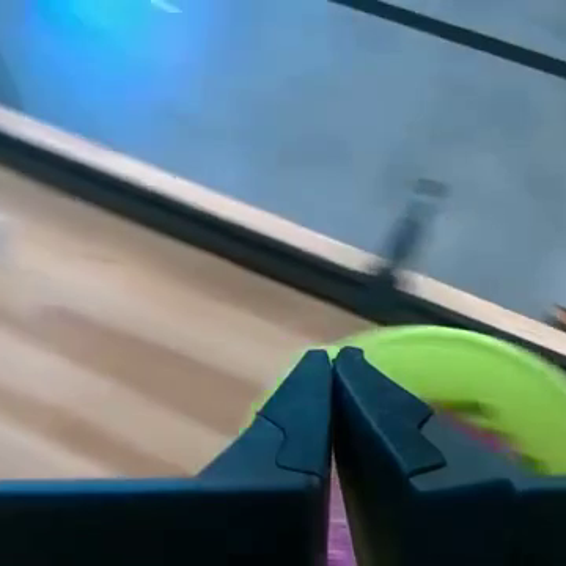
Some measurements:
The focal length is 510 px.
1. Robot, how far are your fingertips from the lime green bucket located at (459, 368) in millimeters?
119 millimeters
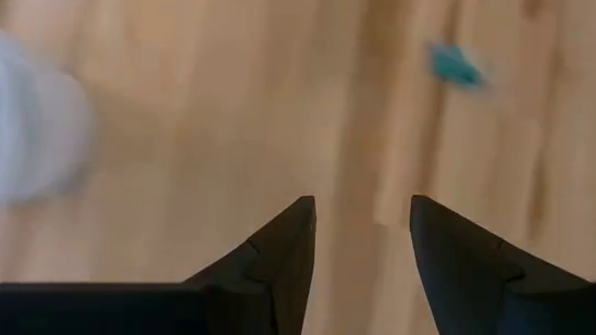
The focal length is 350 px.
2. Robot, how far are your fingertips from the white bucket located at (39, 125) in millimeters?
204 millimeters
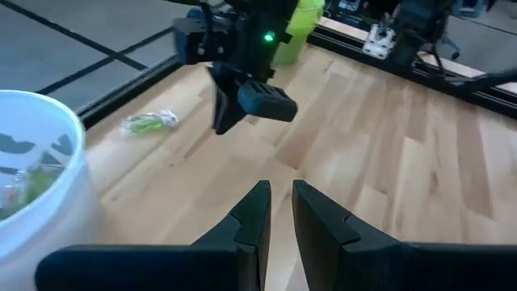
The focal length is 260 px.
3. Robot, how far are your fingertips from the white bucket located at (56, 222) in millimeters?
183 millimeters
